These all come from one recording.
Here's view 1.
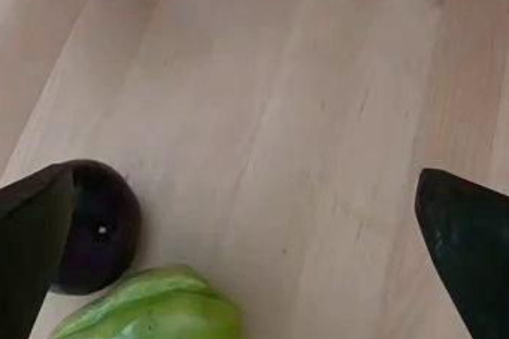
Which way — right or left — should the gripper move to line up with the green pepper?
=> Left
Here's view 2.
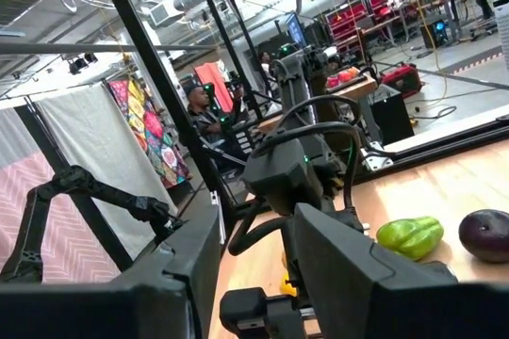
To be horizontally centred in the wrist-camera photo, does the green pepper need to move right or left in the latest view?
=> Left
